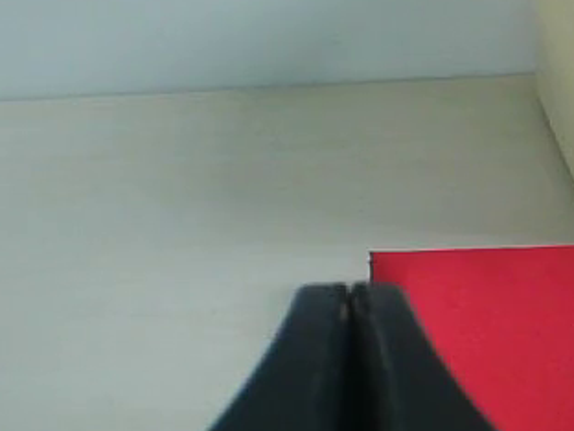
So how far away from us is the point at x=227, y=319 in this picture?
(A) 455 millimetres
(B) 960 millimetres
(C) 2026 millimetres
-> A
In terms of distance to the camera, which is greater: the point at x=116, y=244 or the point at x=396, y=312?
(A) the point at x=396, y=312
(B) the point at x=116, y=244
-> B
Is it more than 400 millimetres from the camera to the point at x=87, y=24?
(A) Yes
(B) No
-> A
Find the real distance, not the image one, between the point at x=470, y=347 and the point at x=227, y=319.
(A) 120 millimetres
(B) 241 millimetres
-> A
